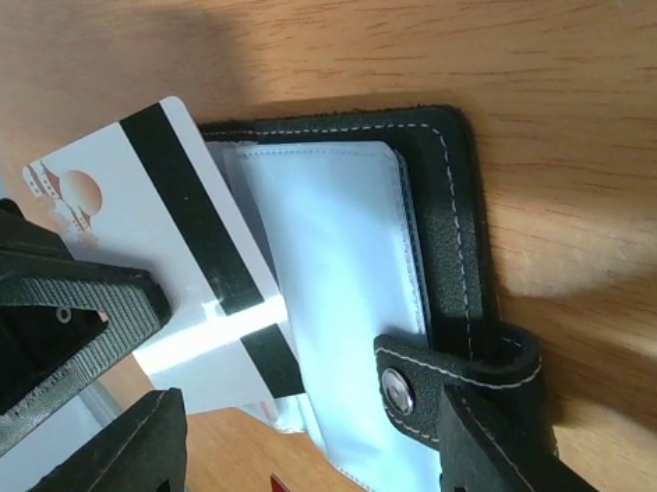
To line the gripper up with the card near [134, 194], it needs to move 4.4 cm to the left.
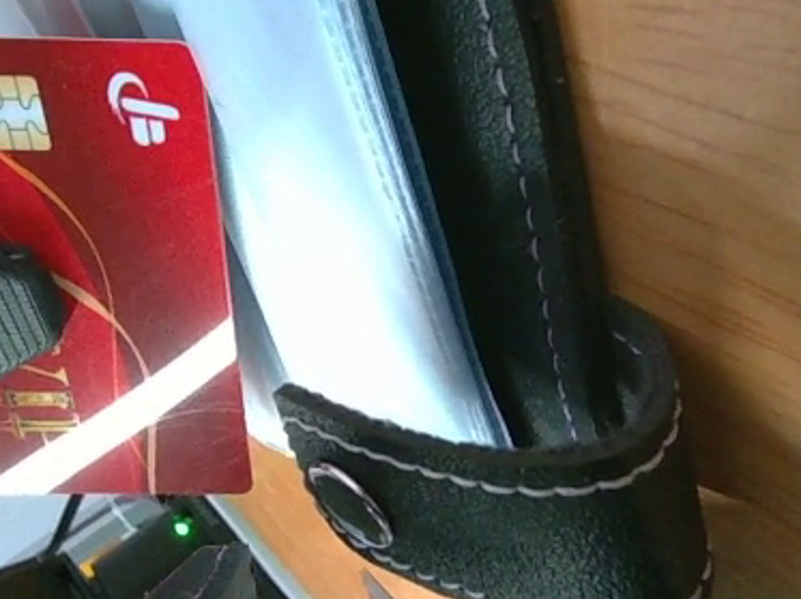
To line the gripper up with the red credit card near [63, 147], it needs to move 4.9 cm to the left.
